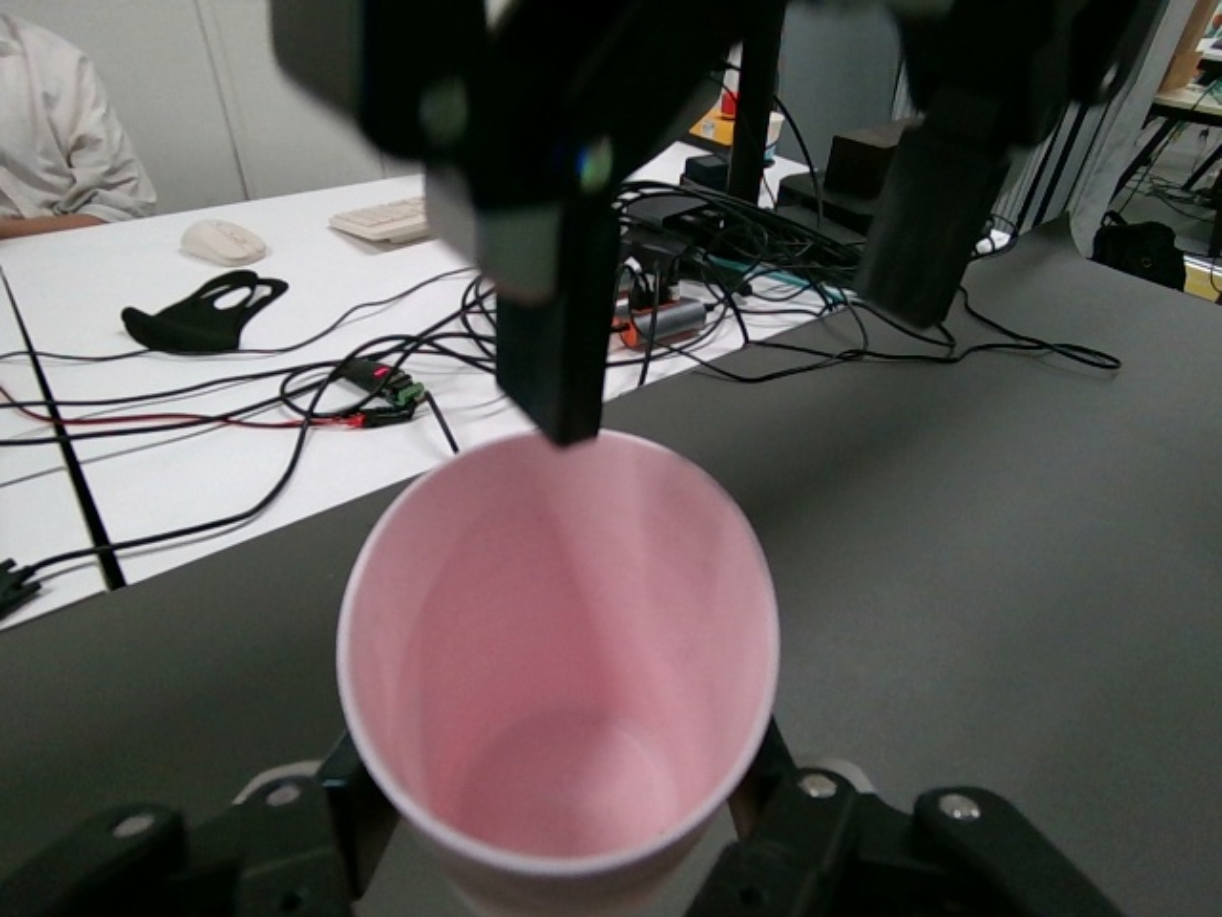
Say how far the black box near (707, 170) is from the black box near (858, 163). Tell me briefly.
Approximately 8.2 in.
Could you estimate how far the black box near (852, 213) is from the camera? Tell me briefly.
Roughly 39.0 in from the viewpoint.
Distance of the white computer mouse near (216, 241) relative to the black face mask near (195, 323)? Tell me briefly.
Around 7.2 in, point to point.
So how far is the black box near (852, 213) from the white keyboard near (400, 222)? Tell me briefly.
Around 23.6 in, point to point.
